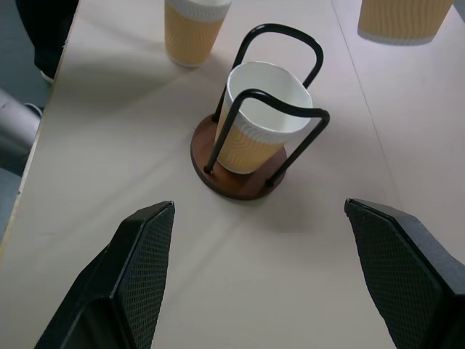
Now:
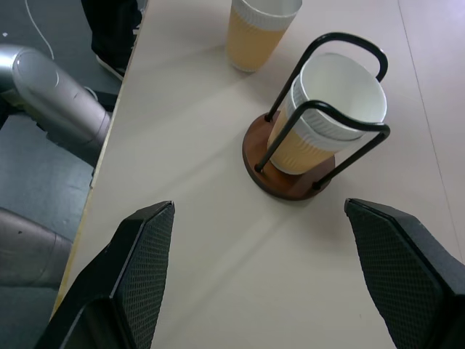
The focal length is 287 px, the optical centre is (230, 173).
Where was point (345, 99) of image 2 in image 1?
[289, 90]
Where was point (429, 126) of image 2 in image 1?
[376, 115]
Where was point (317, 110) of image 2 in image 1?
[256, 100]
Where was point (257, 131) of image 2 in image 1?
[205, 133]
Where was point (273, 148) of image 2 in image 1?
[218, 147]
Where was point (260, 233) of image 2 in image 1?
[214, 238]
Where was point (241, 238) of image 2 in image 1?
[194, 245]
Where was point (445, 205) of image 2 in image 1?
[398, 191]
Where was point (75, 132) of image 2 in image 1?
[7, 147]
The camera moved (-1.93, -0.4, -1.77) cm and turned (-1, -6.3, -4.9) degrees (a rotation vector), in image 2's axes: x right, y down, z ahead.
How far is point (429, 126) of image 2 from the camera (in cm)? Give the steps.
Match in image 1: (376, 115)
Lens distortion: small
With the camera's turn undone = (376, 115) rotated by (1, 6.3, 4.9) degrees = (424, 121)
Parallax in x = 424 - 429 = -5 px, too small to triangulate
Estimated depth ≈ 39.4 cm
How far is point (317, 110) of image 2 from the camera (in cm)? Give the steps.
Match in image 1: (256, 100)
Lens distortion: small
With the camera's turn undone = (256, 100) rotated by (1, 6.3, 4.9) degrees = (295, 97)
Parallax in x = 295 - 317 = -22 px
Pixels from centre = 295 - 230 = 65 px
Depth = (focal length · move right - pixels from centre · move ahead) / parallax = (287 · (-1.93) - 65 · (-1.77)) / (-22) = (-553.91 - (-115.05)) / (-22) = -438.86 / (-22) = 19.9 cm
